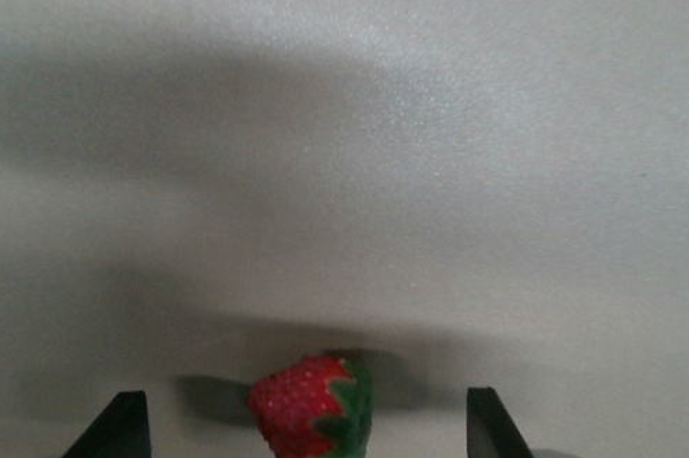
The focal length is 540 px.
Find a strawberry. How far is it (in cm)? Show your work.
Pixel: (310, 408)
Edge pixels: (269, 446), (371, 393)
Size in pixels = sqrt((371 - 269)^2 + (446 - 393)^2) = 115 px
Physical size: about 3.1 cm
Depth = focal length * physical size / size in pixels = 540 * 3.1 / 115 = 14.6 cm
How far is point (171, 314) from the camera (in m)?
0.154
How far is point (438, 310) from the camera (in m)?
0.163
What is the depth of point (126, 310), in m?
0.152
